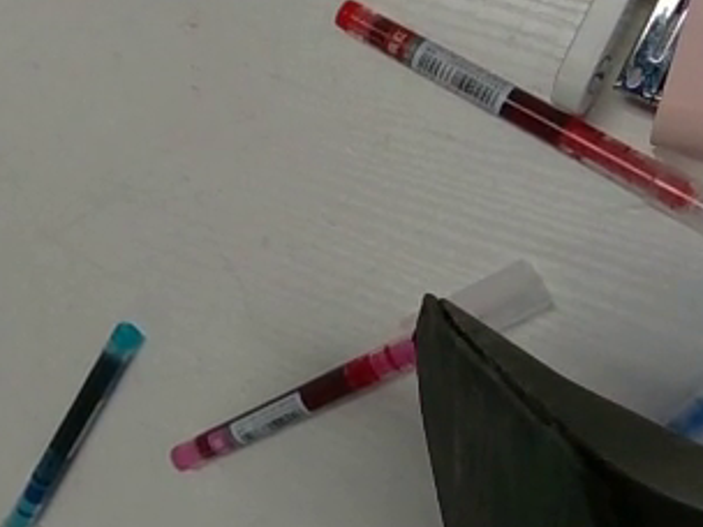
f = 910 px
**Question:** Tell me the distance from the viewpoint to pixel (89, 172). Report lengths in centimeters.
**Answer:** ~32.5 centimeters

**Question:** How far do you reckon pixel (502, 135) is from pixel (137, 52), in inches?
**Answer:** ~5.2 inches

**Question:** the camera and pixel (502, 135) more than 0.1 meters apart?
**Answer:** Yes

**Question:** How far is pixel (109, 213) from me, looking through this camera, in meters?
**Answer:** ~0.323 meters

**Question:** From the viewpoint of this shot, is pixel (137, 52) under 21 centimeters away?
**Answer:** No

